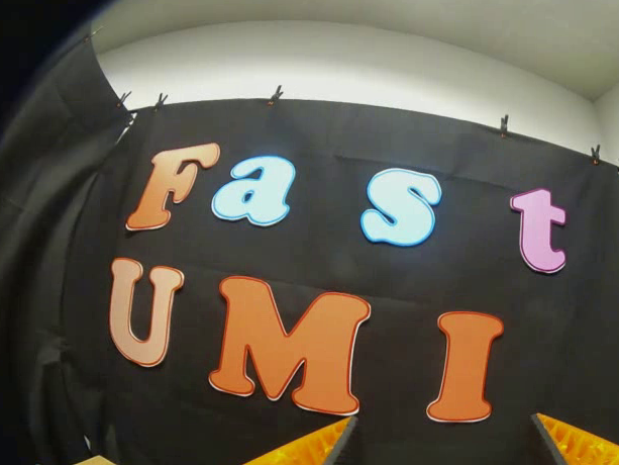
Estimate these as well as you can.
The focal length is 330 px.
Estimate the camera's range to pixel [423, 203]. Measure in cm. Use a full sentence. In this image, the depth of pixel [423, 203] is roughly 75.9 centimeters.
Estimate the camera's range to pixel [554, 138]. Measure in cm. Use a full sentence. In this image, the depth of pixel [554, 138] is roughly 121.5 centimeters.
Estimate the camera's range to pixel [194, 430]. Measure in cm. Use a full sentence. In this image, the depth of pixel [194, 430] is roughly 60.4 centimeters.
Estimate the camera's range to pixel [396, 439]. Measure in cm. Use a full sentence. In this image, the depth of pixel [396, 439] is roughly 52.9 centimeters.
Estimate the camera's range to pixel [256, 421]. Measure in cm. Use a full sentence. In this image, the depth of pixel [256, 421] is roughly 59.2 centimeters.
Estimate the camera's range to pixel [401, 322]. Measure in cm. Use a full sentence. In this image, the depth of pixel [401, 322] is roughly 62.9 centimeters.
